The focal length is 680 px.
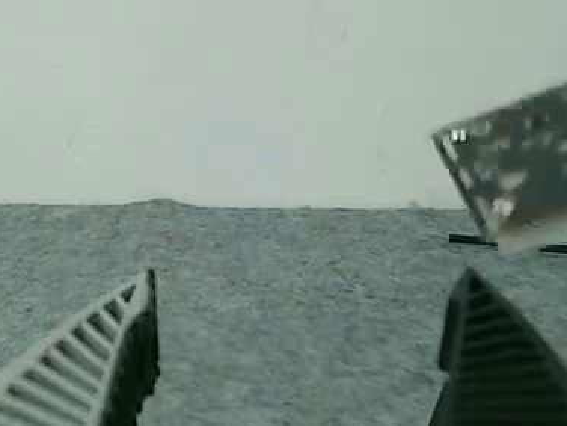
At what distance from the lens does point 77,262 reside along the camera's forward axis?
0.432 metres

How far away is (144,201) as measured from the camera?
49.9 cm

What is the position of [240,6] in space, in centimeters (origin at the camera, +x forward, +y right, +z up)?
(43.1, -2.7, 13.2)

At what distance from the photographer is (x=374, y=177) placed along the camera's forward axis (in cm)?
49.1

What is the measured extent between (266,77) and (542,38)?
17.7 cm

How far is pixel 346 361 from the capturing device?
358mm

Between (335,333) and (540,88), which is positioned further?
(540,88)

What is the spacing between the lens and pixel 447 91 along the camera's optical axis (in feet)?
1.512

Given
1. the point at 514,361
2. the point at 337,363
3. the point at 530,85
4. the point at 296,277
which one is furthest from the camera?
the point at 530,85

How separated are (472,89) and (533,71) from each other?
39 mm

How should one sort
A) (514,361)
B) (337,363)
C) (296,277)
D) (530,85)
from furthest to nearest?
(530,85), (296,277), (337,363), (514,361)

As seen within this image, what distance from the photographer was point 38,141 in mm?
474

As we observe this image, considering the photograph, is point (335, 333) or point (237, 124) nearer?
point (335, 333)

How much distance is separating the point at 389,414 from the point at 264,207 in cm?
20.4

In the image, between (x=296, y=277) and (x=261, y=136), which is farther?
(x=261, y=136)

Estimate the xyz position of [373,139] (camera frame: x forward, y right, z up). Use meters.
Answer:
(0.477, 0.062, 0.051)

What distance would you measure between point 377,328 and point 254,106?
0.174 m

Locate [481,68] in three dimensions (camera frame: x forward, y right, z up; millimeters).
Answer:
(454, 129, 95)

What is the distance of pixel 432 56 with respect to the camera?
449 millimetres

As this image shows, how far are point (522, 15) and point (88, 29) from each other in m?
0.279

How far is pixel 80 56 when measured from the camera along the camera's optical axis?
44.5cm

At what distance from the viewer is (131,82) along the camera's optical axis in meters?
0.454

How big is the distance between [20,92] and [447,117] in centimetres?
29.4
